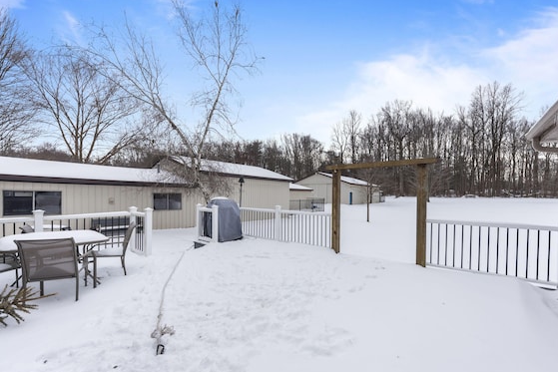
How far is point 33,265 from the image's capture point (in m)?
3.51

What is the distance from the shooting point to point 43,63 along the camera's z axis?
56.0 feet

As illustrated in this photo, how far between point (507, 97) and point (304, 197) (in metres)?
25.4

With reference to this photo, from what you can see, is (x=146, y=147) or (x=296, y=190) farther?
(x=296, y=190)

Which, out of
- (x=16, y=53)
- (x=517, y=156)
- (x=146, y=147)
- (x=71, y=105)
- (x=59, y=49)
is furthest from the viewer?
(x=517, y=156)

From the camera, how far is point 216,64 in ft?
37.0

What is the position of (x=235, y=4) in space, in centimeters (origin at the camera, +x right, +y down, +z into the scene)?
(-156, -650, 1087)

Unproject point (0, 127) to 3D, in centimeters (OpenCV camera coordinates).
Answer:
(-1403, -295, 1548)

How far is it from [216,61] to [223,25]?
1.28m

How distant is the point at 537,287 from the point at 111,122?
22.9 metres

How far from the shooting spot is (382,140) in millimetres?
36818

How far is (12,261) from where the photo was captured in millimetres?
3927

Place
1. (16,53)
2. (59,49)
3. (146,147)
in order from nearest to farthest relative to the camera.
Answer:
1. (59,49)
2. (146,147)
3. (16,53)

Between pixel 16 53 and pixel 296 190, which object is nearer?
pixel 16 53

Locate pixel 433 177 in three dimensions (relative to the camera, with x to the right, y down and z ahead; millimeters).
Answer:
(13586, -773, 25719)

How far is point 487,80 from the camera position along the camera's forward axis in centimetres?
3135

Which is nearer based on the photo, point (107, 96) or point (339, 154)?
point (107, 96)

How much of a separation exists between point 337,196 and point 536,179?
33274 millimetres

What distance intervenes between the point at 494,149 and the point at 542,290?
1345 inches

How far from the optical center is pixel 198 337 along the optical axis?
2.75 m

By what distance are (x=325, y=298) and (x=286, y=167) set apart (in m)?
35.7

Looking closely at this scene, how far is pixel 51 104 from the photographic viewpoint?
18422 millimetres

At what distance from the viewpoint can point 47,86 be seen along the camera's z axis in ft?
59.0
